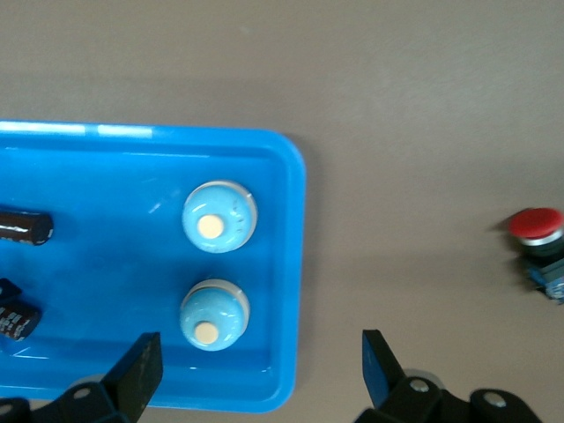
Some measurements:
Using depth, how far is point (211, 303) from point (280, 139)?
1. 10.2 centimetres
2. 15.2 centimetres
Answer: 2
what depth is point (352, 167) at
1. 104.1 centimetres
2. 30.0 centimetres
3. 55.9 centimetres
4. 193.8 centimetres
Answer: 2
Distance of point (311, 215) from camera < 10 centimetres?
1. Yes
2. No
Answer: 2
